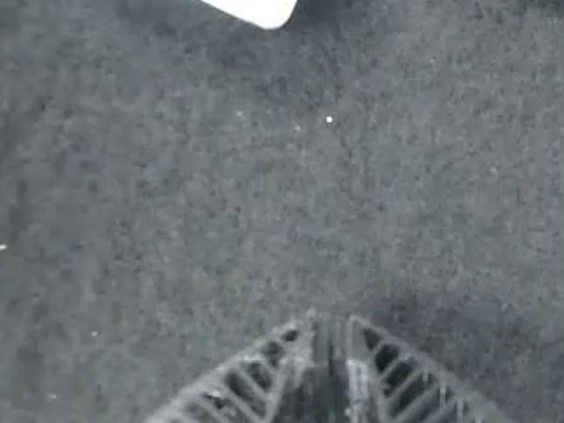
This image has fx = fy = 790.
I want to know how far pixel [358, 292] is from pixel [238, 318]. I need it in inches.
0.8
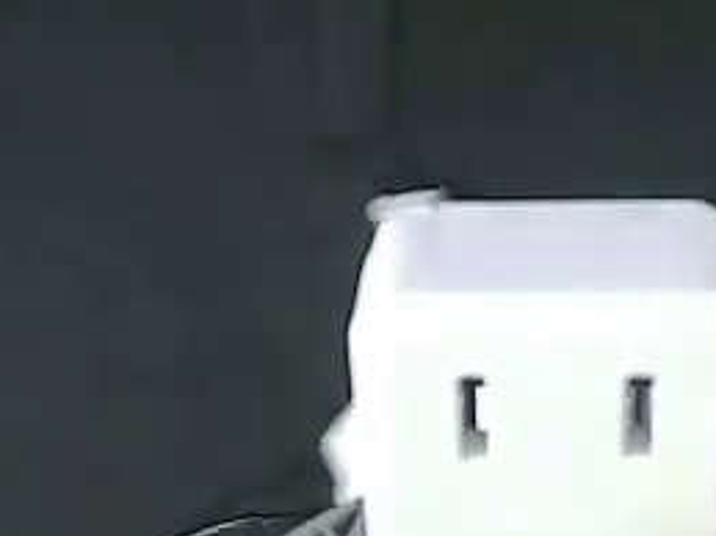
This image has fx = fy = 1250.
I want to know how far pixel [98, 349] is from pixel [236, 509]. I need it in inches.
2.2
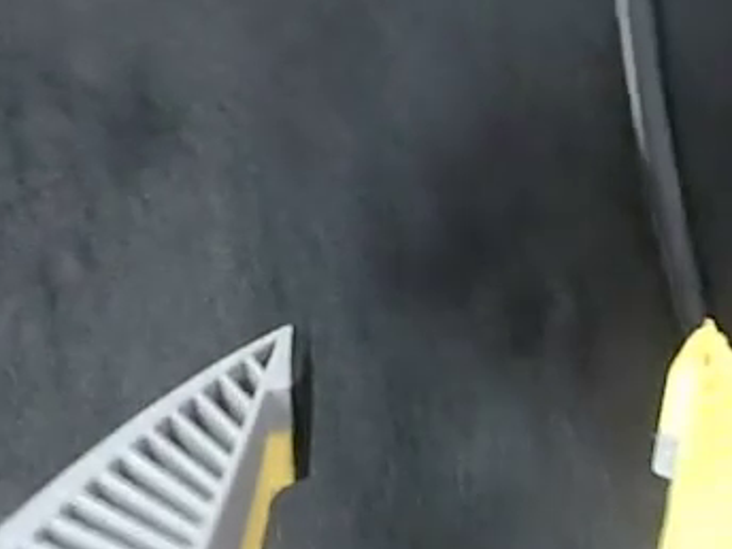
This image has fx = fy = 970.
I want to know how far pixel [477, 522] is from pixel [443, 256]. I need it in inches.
1.6
